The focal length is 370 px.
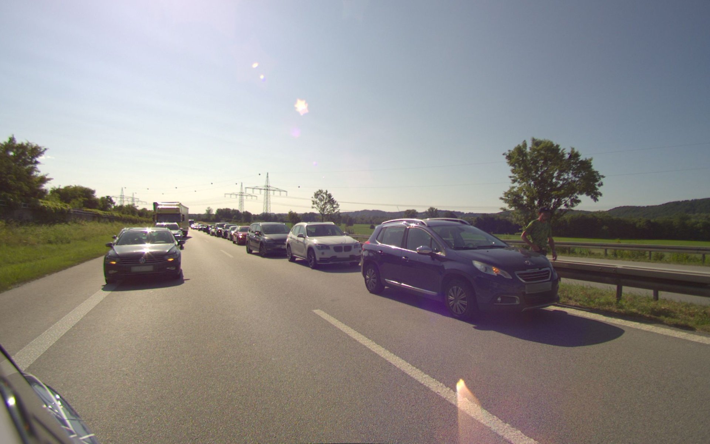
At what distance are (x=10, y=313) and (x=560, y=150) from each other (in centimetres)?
3078

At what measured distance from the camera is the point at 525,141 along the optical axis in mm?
28153

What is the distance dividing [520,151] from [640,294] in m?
22.1

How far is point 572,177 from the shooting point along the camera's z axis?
88.3ft

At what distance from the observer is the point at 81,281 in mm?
10482

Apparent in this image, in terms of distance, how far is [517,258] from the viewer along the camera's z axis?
548 cm

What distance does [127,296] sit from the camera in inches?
310

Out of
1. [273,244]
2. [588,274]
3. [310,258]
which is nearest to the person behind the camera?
[588,274]

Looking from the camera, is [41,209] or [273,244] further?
[41,209]

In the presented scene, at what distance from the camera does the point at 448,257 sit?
19.3 feet

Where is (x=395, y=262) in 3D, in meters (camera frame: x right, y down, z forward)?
(0.88, 0.76, 6.99)

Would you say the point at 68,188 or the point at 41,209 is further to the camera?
the point at 68,188

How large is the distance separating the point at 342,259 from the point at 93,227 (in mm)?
37007

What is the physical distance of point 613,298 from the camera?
6874 mm

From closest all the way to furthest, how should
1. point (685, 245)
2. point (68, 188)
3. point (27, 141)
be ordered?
point (685, 245) → point (27, 141) → point (68, 188)

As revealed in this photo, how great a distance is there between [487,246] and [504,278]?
940mm

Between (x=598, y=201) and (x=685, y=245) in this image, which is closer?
(x=685, y=245)

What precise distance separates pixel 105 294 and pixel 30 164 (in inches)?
973

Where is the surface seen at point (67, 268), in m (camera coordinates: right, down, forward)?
(-10.79, 1.77, 14.15)

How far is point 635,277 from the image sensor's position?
5898 mm

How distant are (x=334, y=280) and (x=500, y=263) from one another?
207 inches

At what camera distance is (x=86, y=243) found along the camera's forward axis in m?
30.1

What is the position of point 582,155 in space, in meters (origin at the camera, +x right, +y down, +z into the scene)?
(16.95, -4.62, 26.86)
